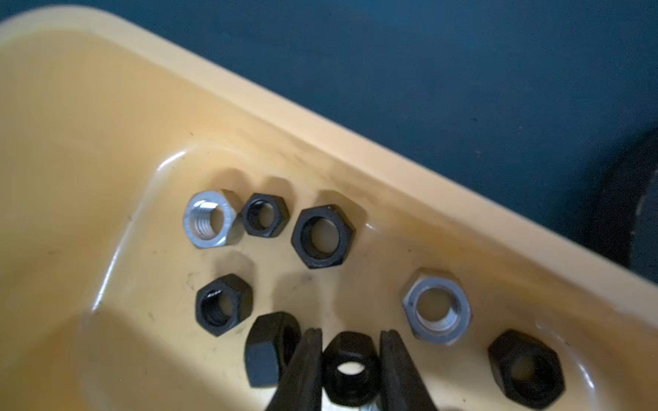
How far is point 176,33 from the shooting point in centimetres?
14.7

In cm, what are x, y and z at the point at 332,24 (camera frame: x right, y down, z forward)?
(0.2, -8.6, 12.7)

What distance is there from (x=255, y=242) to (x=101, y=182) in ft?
0.226

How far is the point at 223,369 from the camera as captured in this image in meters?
0.119

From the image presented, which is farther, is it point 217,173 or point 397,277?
point 217,173

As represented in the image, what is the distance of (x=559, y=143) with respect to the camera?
0.331 feet

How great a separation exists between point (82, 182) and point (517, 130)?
18.5 cm

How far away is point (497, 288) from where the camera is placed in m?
0.098

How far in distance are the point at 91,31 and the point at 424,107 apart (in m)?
0.122

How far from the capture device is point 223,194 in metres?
0.114

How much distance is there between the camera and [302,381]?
70 mm

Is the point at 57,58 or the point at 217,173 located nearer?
the point at 57,58

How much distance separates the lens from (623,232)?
8.1 centimetres

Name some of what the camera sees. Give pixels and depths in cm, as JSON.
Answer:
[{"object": "black nut", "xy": [350, 367], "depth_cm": 9.3}]

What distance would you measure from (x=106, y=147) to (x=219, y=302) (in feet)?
0.249

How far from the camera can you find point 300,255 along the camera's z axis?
0.104 m

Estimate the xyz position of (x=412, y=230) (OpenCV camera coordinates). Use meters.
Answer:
(0.036, 0.010, 0.106)
